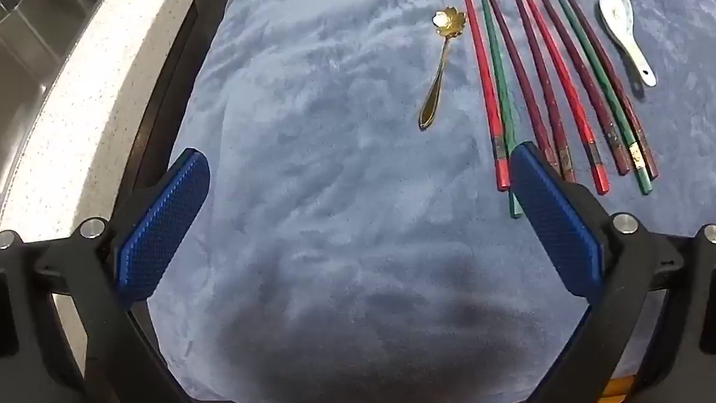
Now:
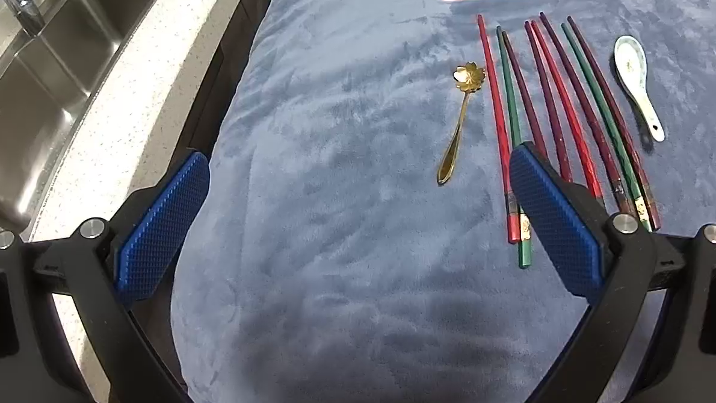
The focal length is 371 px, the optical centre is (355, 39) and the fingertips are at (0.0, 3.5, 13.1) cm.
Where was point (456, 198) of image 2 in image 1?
[440, 144]
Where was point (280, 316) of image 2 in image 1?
[255, 278]
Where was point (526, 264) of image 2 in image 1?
[518, 212]
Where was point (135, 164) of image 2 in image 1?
[105, 120]
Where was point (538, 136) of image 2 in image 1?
[524, 81]
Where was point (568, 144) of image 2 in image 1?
[555, 88]
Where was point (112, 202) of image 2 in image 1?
[81, 160]
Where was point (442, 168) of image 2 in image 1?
[423, 112]
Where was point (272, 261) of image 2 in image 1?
[246, 217]
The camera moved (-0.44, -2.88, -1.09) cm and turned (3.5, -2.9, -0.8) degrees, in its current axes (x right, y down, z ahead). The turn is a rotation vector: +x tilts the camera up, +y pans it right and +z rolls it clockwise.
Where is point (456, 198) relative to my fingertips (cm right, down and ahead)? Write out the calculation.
Match in image 1: (440, 144)
Lens distortion: too large to triangulate
Depth by eye ≈ 24.8 cm
Right of the camera ≈ 7.5 cm
Down from the camera ≈ 11.7 cm
Offset = (right, down, depth) − fingertips = (7.5, 11.7, 24.8) − (0.0, 3.5, 13.1) = (7.5, 8.2, 11.7) cm
If I closed now, would that point be between the fingertips? no
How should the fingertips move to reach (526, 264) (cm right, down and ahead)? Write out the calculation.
Match in image 1: (518, 212)
Lens distortion: too large to triangulate
Depth by eye ≈ 19.7 cm
Right of the camera ≈ 11.6 cm
Down from the camera ≈ 15.2 cm
Offset = (right, down, depth) − fingertips = (11.6, 15.2, 19.7) − (0.0, 3.5, 13.1) = (11.6, 11.7, 6.6) cm
If I closed now, would that point be between the fingertips? no
